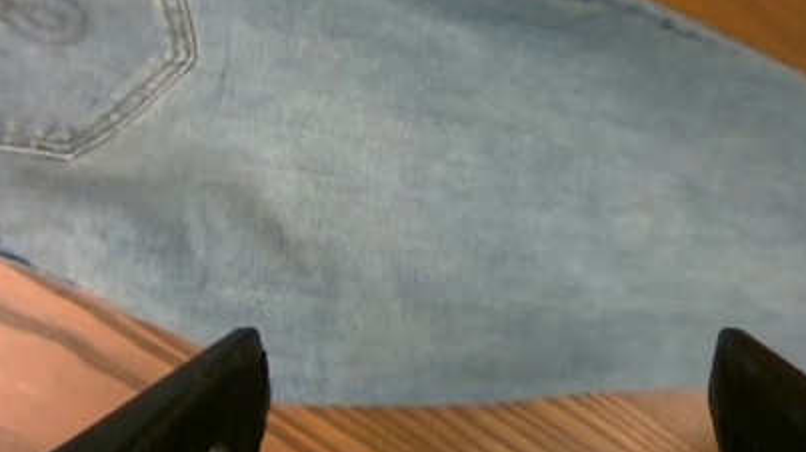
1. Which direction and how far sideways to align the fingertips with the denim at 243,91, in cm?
left 11.6 cm
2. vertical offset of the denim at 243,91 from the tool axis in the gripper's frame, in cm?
down 4.2 cm
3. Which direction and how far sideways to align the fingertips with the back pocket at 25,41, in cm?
left 20.0 cm
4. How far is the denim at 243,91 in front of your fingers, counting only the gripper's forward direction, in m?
0.205 m
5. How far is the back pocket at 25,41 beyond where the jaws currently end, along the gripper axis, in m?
0.192 m
